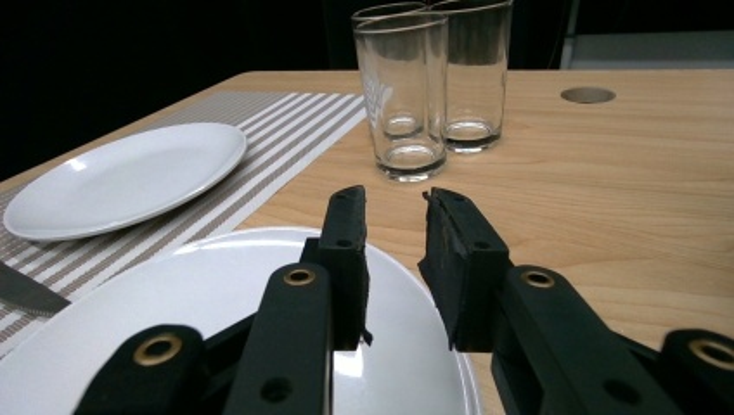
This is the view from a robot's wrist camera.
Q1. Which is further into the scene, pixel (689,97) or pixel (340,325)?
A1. Pixel (689,97)

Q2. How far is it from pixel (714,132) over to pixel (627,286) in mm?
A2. Roughly 200mm

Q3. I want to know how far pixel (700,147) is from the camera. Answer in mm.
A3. Roughly 272mm

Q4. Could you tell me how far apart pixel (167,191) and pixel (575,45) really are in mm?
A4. Roughly 1747mm

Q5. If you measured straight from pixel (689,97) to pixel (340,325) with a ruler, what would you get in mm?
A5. Roughly 422mm

